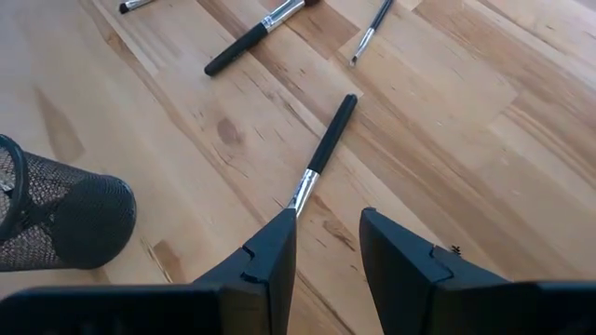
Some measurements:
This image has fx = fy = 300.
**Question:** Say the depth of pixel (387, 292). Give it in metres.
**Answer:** approximately 0.08 metres

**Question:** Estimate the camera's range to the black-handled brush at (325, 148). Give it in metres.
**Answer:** approximately 0.24 metres

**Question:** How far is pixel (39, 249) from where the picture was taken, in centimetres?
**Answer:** approximately 20 centimetres

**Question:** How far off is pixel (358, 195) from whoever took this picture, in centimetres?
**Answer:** approximately 23 centimetres

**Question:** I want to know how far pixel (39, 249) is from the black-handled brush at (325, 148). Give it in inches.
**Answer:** approximately 8 inches

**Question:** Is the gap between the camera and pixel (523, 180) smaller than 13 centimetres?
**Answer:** no

